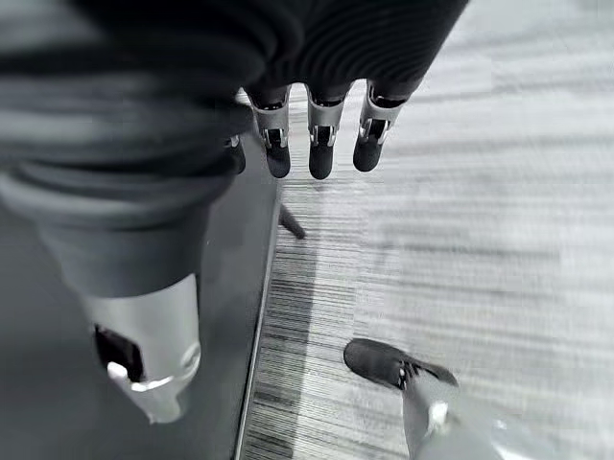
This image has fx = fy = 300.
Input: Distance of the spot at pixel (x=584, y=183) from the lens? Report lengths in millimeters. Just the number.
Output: 497
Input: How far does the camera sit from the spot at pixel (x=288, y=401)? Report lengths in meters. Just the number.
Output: 0.552
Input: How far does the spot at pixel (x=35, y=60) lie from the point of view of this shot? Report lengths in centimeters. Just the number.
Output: 4.2
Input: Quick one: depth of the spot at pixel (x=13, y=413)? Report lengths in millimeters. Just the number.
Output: 128
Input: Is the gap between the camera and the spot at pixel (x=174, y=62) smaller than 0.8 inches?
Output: No
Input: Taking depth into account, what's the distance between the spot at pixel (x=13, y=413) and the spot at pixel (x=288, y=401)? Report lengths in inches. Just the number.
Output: 19.2
